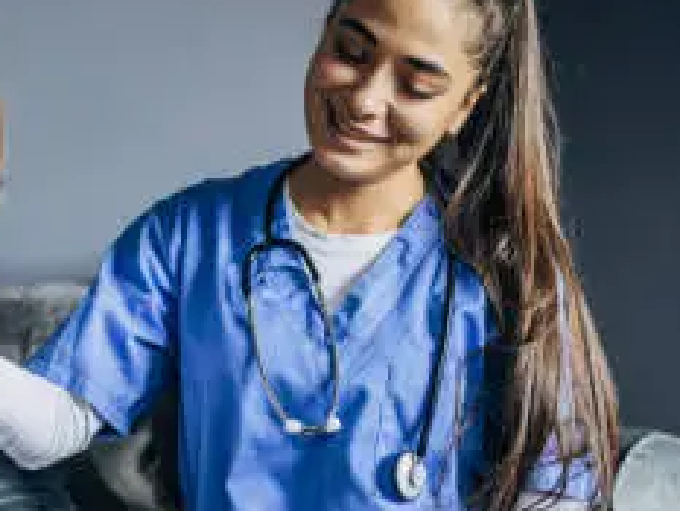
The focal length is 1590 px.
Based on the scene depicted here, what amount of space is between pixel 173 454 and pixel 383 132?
50cm

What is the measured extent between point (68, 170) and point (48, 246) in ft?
0.40

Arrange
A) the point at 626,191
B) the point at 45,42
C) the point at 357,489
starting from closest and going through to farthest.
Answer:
the point at 357,489 → the point at 45,42 → the point at 626,191

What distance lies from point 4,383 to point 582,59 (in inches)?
82.5

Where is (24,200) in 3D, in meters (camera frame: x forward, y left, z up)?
(2.38, 0.48, 0.09)

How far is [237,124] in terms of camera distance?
270 centimetres

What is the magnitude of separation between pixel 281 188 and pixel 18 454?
379 millimetres

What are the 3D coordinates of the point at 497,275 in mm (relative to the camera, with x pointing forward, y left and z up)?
(1603, -153, -21)

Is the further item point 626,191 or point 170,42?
point 626,191

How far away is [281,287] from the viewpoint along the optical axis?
1572 millimetres

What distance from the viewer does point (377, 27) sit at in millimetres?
1538

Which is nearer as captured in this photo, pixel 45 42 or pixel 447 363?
pixel 447 363

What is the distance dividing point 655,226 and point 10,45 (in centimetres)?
145

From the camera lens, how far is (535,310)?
1576 millimetres

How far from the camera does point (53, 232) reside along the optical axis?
2.41 m

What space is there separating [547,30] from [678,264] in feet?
1.84

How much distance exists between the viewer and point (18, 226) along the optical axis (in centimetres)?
237

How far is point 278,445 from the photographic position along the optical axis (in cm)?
153

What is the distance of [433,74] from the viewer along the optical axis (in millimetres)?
1538

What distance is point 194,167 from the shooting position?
2.62 m

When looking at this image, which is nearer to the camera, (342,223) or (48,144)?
(342,223)

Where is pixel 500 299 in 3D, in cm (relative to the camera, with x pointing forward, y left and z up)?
(159, -16, -4)

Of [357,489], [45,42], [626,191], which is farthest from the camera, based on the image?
[626,191]
